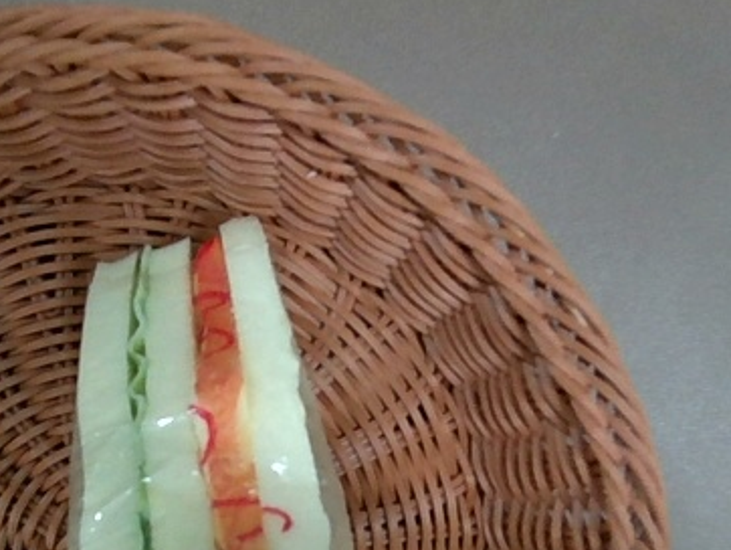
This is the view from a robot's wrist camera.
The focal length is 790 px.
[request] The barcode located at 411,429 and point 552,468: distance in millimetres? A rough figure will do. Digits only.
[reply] Not found
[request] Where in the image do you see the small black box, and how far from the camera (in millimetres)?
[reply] Not in frame
[request] i need the depth for the sandwich located at 217,548
Measure in millimetres. A rough figure will do. Digits only.
[reply] 145
